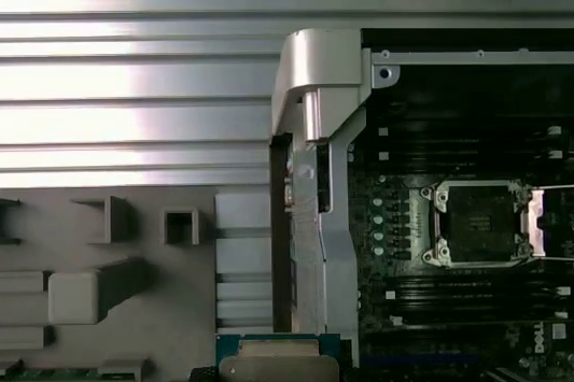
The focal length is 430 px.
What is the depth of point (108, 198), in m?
0.337
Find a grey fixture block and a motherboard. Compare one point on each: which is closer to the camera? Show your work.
Grey fixture block: pixel (83, 296), depth ≈ 23.4 cm
Motherboard: pixel (475, 208), depth ≈ 36.5 cm
Compare the depths: 23.4 < 36.5
Answer: grey fixture block
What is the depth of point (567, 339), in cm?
36.6
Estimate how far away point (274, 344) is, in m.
0.155
